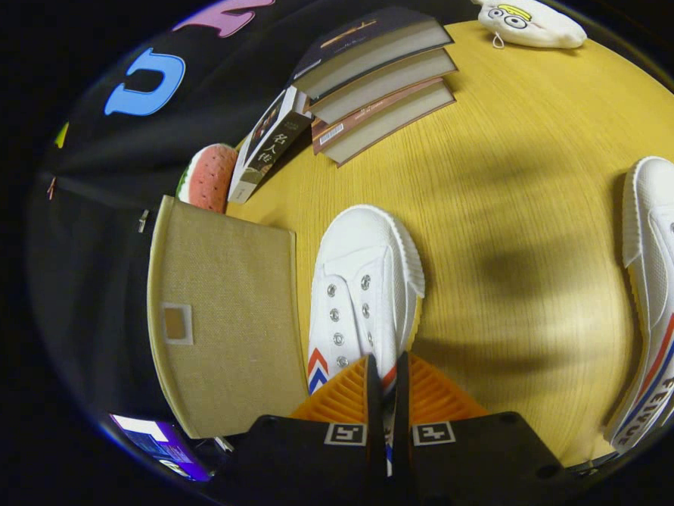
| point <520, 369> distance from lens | 122 mm |
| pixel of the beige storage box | <225, 320> |
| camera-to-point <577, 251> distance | 110 mm |
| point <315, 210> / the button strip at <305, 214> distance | no button strip in this image |
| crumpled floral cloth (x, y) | not in this picture |
